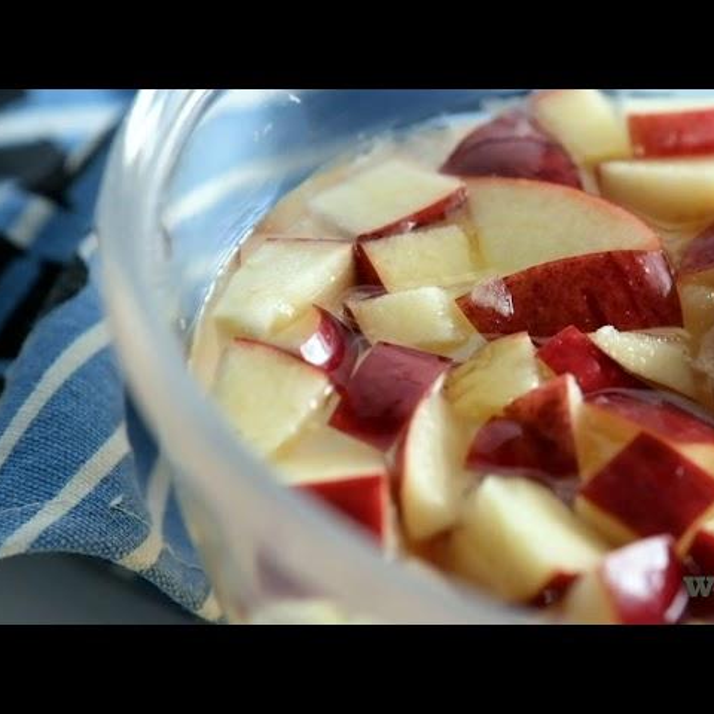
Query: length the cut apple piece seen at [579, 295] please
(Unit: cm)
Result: 3.9 centimeters
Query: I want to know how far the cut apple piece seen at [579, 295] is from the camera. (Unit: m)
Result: 0.387 meters
